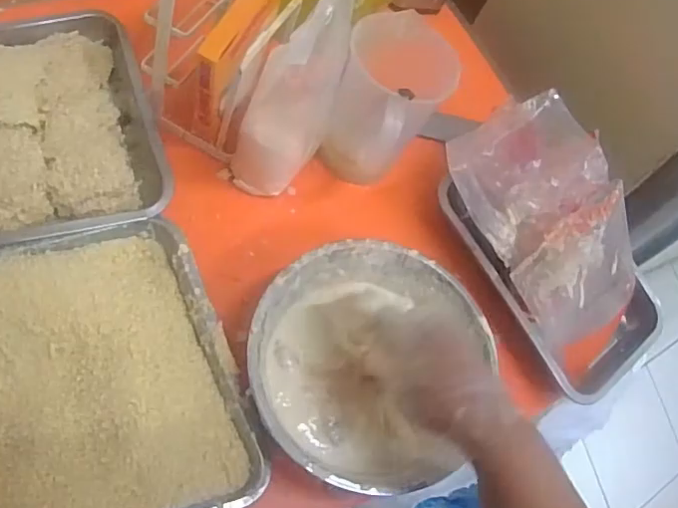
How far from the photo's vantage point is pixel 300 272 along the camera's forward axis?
1.823 feet

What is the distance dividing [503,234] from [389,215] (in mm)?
147

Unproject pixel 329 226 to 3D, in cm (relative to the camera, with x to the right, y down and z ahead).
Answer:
(-1.1, -3.1, 67.7)

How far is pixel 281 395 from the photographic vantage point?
0.53 meters

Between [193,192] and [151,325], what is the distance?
0.550ft

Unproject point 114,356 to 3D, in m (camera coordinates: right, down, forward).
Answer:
(-0.185, 0.090, 0.487)

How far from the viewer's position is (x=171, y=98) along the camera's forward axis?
61.6 cm

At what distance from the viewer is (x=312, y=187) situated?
0.68 m

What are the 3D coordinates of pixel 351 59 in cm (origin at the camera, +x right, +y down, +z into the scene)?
(1.5, -18.9, 57.9)

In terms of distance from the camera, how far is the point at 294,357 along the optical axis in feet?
1.84

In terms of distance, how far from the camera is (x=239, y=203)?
639 mm

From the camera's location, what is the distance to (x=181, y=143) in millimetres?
626

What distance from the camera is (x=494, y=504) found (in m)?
0.41

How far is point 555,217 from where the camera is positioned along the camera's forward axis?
623 mm

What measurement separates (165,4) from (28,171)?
0.20 m
